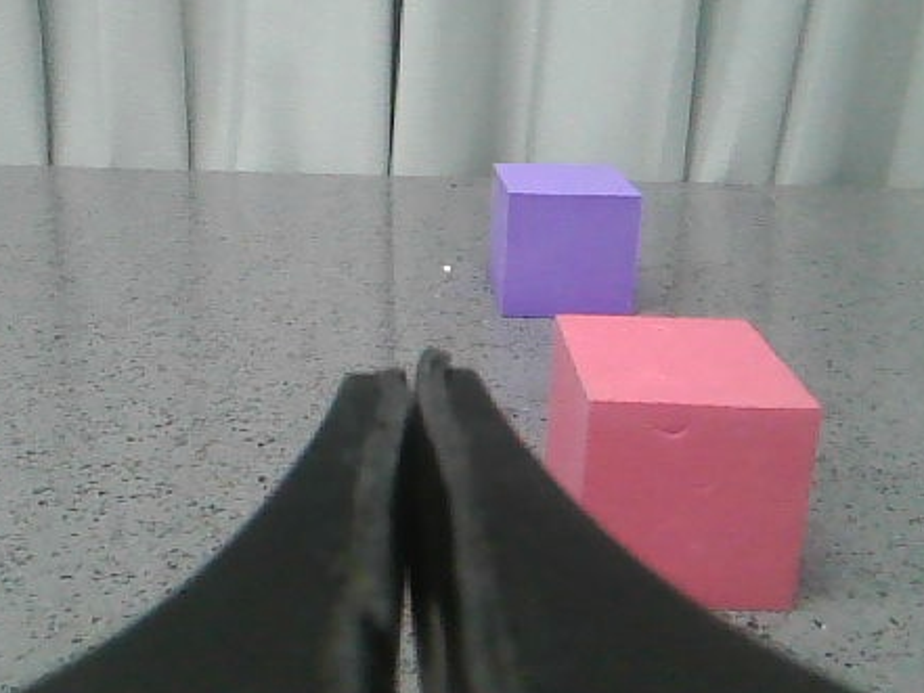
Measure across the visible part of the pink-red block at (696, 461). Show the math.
Actual size ≈ 7.8 cm
Opposite edges: (548, 450), (811, 470)
Size in pixels = √((811 - 548)² + (470 - 450)²) = 264 px
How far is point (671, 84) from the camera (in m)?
0.712
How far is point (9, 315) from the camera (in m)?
0.479
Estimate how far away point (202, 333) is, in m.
0.459
